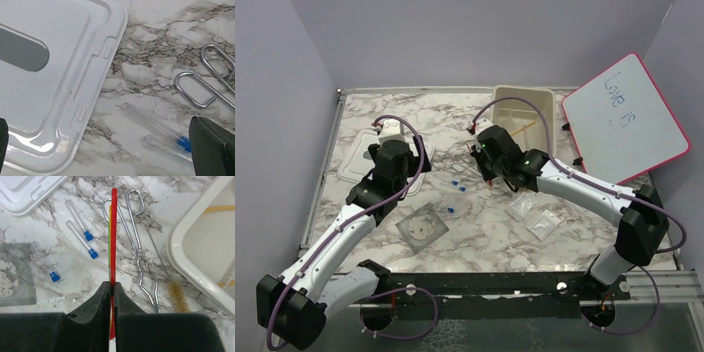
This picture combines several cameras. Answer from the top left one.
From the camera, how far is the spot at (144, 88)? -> Roughly 36.6 cm from the viewpoint.
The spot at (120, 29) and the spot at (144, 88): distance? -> That's roughly 7.0 cm.
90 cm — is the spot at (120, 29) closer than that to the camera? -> Yes
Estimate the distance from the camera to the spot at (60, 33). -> The depth is 35.0 cm.
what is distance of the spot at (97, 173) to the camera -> Estimated at 33.4 cm.
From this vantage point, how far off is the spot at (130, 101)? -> Close to 35.9 cm.
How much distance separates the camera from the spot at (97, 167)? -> Close to 33.6 cm.
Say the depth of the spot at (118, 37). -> Depth: 36.3 cm.
